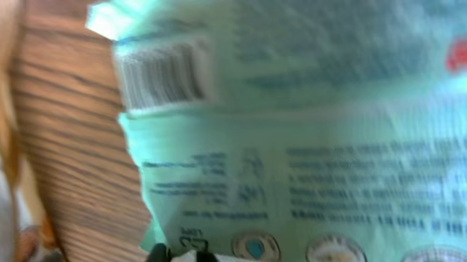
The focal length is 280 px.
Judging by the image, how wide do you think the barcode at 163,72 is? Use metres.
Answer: approx. 0.017 metres
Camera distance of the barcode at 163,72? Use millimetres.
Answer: approx. 85 millimetres
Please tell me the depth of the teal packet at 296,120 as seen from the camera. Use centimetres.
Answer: approx. 7.9 centimetres
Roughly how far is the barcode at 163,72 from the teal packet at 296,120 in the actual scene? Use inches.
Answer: approx. 1.6 inches
